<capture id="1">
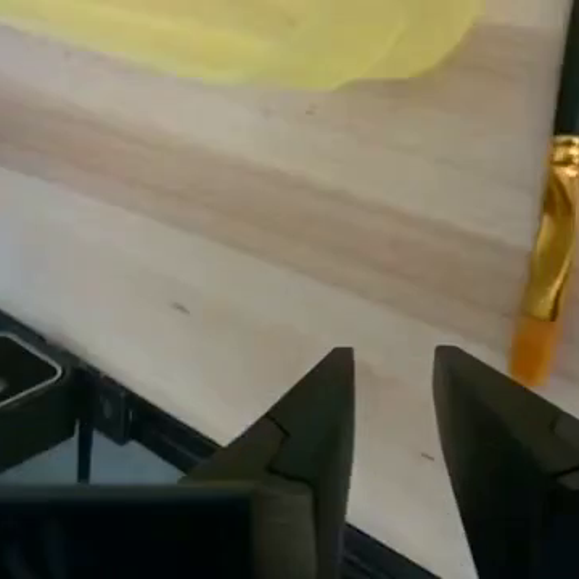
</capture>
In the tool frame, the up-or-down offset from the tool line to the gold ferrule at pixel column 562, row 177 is 1.6in up.
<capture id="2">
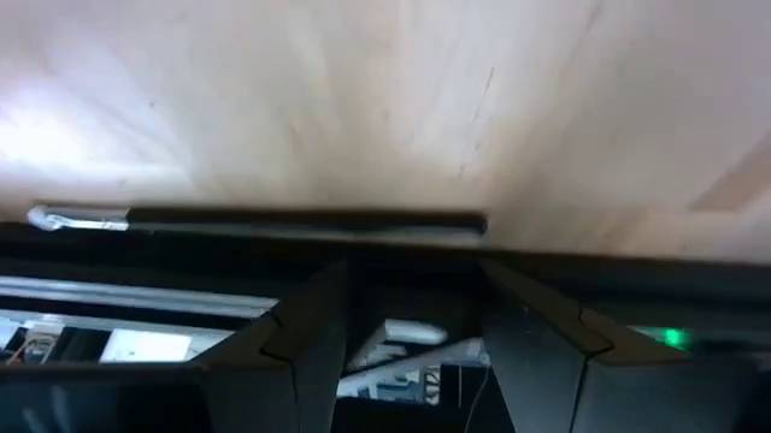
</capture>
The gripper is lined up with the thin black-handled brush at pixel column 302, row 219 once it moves 1.4in to the left and 0.5in up.
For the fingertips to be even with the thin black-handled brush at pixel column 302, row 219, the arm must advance 0.6in.
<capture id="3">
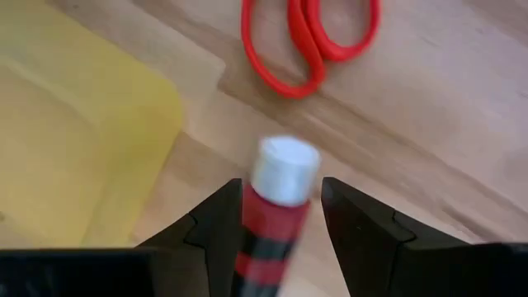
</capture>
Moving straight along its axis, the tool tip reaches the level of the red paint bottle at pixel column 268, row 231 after 0.5in.
